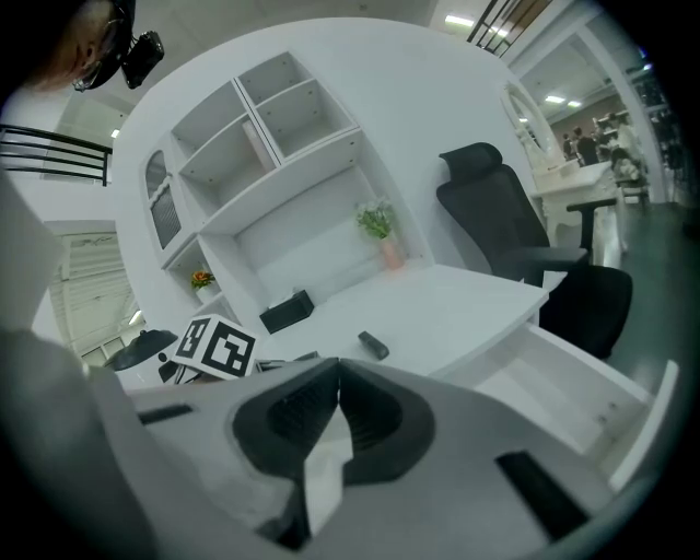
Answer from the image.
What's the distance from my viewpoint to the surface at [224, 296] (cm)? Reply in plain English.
Measured from the camera, the surface at [224, 296] is 54.2 cm away.
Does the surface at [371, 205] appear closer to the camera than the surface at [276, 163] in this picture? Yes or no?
no
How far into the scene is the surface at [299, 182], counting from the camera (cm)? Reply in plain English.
The camera sees the surface at [299, 182] at a depth of 59.6 cm.
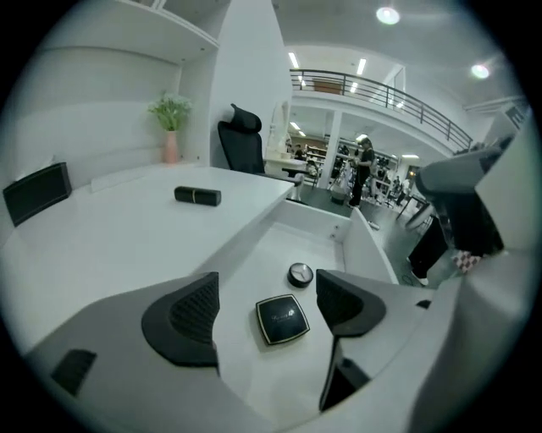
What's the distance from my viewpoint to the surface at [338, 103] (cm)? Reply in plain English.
Measured from the camera, the surface at [338, 103] is 276.0 cm away.
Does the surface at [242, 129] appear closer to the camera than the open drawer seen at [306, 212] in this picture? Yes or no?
no
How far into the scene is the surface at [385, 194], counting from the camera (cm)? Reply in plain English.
The camera sees the surface at [385, 194] at a depth of 341.4 cm.
